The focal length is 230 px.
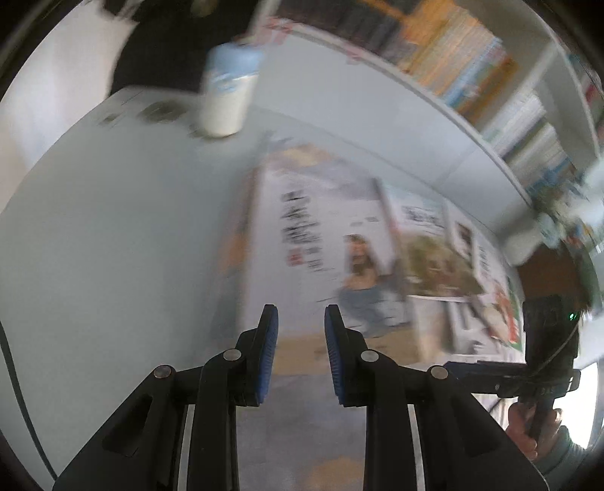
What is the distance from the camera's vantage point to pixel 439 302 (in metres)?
0.271

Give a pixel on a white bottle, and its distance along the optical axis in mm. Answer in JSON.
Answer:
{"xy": [226, 90], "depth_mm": 219}

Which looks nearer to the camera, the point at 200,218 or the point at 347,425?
the point at 347,425

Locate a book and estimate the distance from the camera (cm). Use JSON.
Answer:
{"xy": [302, 241], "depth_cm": 23.5}

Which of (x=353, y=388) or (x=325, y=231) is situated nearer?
(x=353, y=388)

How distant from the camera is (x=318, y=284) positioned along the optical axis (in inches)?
8.49

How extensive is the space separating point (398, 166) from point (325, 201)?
27.0 centimetres

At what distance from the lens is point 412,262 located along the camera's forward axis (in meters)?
0.283

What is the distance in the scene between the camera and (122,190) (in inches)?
7.31

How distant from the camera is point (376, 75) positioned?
292 millimetres

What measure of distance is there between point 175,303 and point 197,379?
0.345 ft

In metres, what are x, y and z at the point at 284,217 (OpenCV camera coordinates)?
(-0.017, -0.035, 0.243)

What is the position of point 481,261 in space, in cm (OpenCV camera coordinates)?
(34.3, 1.9, 34.0)

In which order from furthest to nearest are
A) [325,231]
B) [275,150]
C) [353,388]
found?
[275,150], [325,231], [353,388]

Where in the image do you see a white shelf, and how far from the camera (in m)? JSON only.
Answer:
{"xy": [415, 79], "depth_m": 0.310}

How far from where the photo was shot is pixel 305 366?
0.171m

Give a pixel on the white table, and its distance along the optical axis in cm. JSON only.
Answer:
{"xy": [113, 234], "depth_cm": 16.2}

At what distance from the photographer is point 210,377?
2.68 inches

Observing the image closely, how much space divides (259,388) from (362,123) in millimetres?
439

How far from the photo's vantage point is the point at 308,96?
0.342m

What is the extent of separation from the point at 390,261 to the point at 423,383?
21.6cm
